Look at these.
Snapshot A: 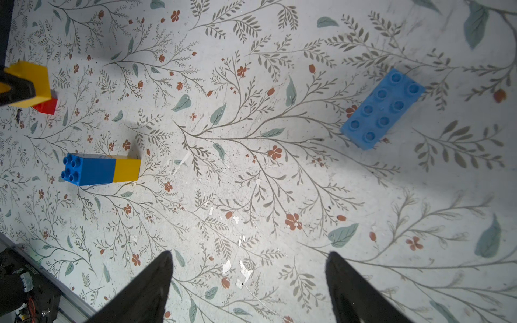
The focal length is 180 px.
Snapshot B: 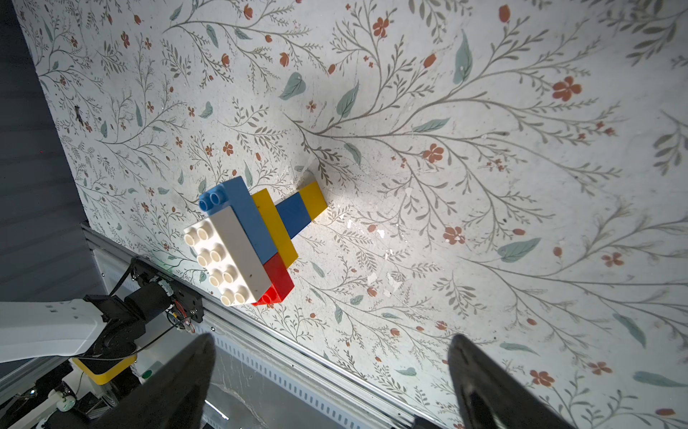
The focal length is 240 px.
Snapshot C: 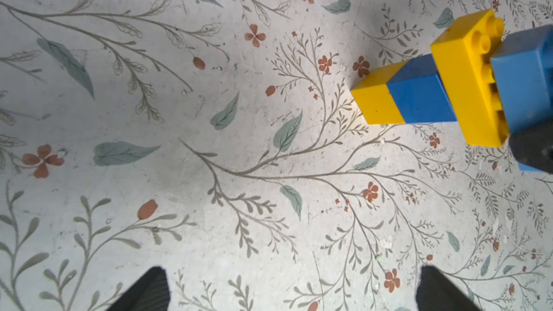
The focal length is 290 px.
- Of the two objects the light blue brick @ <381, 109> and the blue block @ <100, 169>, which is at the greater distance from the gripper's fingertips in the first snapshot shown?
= blue block
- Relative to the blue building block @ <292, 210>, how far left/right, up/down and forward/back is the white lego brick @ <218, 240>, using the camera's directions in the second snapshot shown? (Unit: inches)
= left by 1.5, down by 0.7, back by 2.6
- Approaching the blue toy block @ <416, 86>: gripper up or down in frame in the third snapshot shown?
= up
